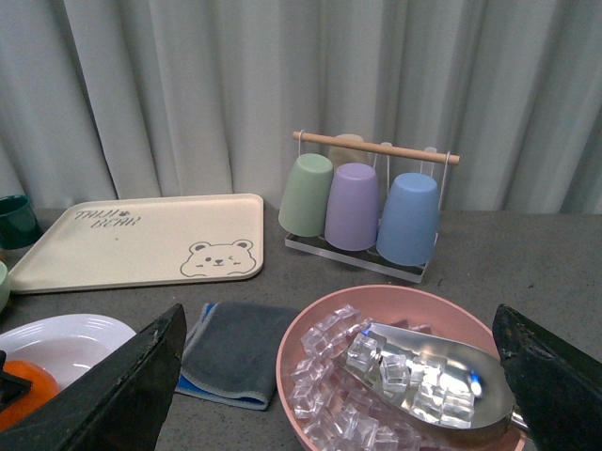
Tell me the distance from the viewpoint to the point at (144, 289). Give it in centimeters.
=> 54.8
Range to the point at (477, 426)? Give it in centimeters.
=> 26.9
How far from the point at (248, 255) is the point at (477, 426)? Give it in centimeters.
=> 42.0
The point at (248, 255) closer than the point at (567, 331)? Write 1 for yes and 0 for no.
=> 0
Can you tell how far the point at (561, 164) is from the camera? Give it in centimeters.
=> 69.0
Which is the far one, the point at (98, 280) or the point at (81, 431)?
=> point at (98, 280)
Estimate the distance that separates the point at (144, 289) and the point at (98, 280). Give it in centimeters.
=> 7.8
